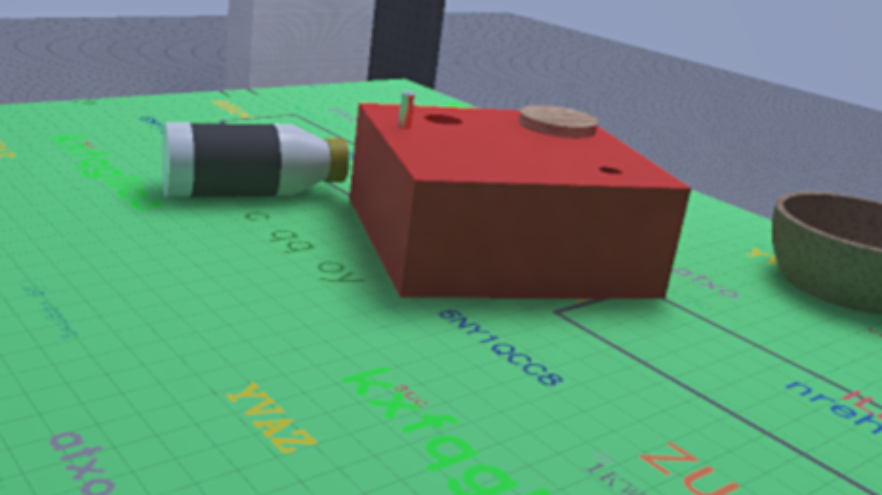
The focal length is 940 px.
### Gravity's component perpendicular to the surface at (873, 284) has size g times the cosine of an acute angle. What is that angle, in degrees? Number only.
74

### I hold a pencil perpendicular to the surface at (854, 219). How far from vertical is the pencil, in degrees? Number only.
81

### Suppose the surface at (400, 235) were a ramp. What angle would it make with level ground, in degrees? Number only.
89

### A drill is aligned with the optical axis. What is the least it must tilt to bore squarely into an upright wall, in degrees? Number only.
22

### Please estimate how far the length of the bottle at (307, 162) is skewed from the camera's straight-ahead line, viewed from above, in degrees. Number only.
66

